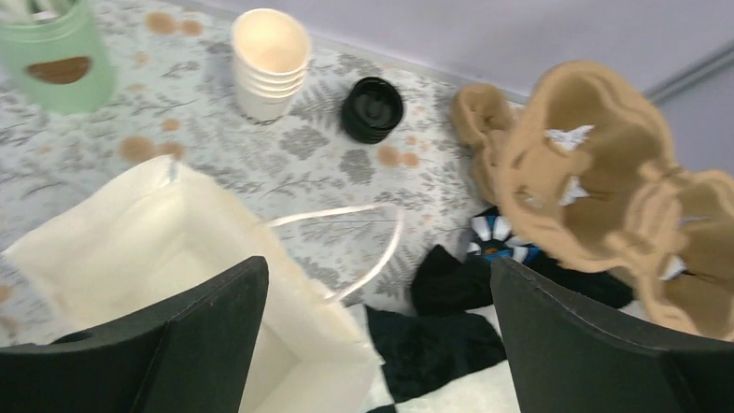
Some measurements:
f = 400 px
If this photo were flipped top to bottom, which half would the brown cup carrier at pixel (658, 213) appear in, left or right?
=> right
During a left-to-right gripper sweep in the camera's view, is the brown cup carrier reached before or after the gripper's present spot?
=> after
